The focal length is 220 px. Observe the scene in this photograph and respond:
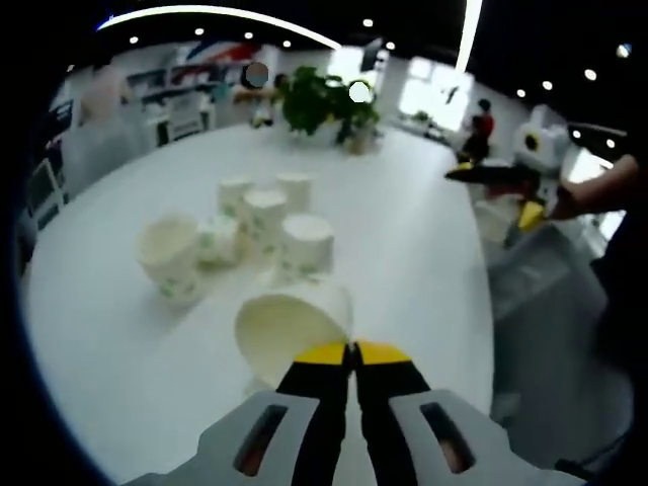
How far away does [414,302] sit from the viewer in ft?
0.87

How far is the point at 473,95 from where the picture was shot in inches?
129.53

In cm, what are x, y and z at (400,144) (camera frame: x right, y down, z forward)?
(30.5, -59.4, 109.7)

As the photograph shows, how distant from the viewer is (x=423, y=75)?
3.49 meters

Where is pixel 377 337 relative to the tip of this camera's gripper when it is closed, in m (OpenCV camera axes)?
(0.036, 0.045, 0.093)

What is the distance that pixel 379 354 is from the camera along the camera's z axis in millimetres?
88

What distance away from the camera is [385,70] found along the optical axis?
3.72 metres

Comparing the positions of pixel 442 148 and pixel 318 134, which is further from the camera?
pixel 442 148

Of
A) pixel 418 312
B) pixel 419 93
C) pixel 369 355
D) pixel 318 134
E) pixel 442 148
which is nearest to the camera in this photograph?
pixel 369 355

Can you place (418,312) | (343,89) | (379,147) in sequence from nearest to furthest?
(418,312) → (343,89) → (379,147)

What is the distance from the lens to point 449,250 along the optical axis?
0.37m

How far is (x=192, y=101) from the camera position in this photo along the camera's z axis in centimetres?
164.1

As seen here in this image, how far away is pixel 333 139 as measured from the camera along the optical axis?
0.72m

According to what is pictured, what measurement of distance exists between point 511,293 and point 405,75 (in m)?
5.40

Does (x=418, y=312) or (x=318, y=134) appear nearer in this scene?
(x=418, y=312)

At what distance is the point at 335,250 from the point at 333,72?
5.67 metres

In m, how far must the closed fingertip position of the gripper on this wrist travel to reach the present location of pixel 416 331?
0.14

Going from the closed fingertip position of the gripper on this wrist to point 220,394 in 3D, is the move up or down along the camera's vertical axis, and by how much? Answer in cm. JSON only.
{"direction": "down", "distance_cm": 8.1}

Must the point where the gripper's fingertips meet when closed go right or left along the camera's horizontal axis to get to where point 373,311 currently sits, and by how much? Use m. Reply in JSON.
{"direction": "right", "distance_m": 0.033}

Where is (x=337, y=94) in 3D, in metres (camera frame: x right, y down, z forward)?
(-0.028, -0.490, 0.558)

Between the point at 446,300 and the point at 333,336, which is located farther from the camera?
the point at 446,300

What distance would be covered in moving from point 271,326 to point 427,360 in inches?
7.06

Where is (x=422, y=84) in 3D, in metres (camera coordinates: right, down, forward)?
(1.731, -3.743, 3.628)

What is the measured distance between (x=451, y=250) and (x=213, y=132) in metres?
1.13

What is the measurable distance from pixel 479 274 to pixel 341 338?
0.33m

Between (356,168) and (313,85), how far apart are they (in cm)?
30.1

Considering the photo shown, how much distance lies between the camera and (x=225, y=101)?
1.60 meters
